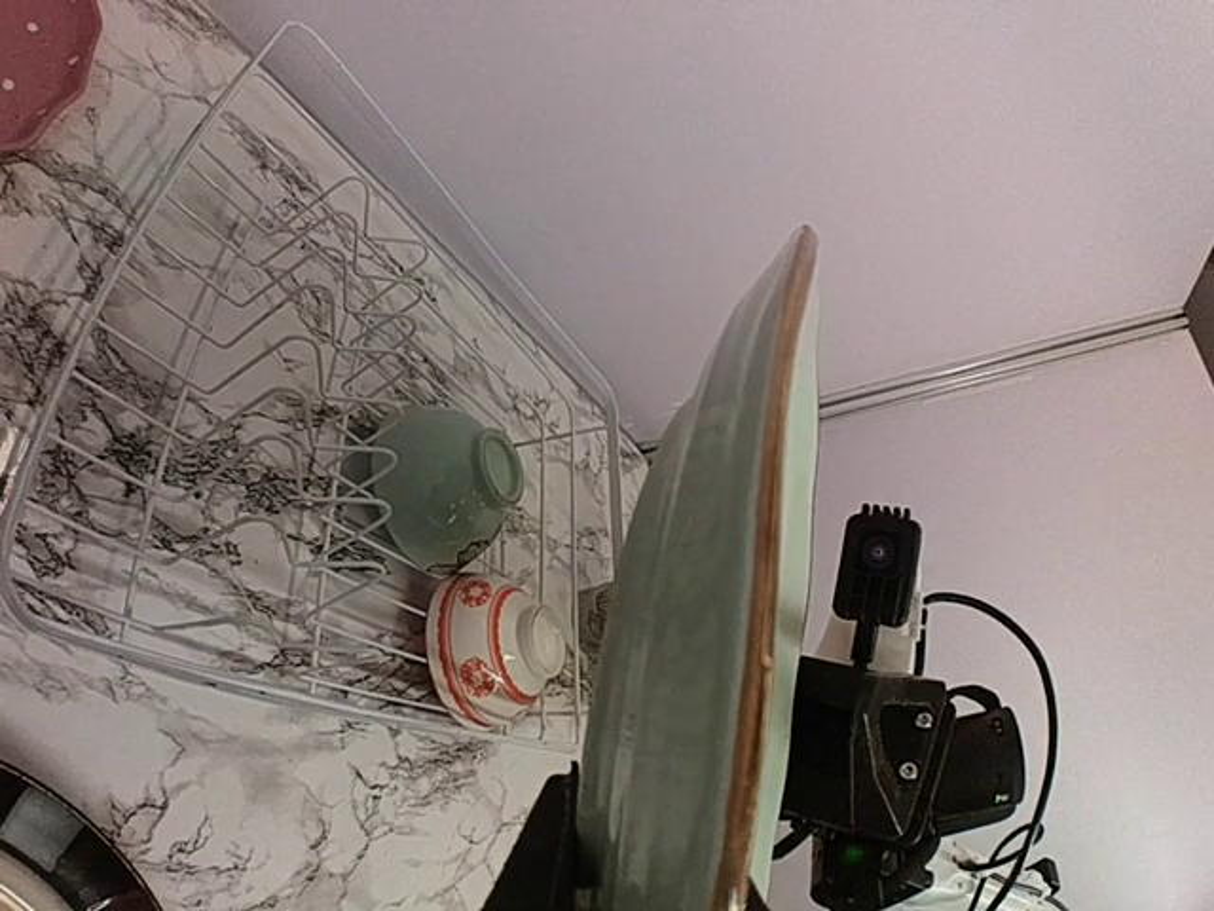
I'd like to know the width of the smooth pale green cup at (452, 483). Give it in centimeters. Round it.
About 10 cm.
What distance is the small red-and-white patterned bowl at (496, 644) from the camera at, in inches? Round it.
About 15 in.
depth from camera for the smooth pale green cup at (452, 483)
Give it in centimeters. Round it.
About 39 cm.
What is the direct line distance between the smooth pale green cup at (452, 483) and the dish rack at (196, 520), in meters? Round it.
About 0.16 m.
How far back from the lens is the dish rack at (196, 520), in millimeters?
About 274 mm.
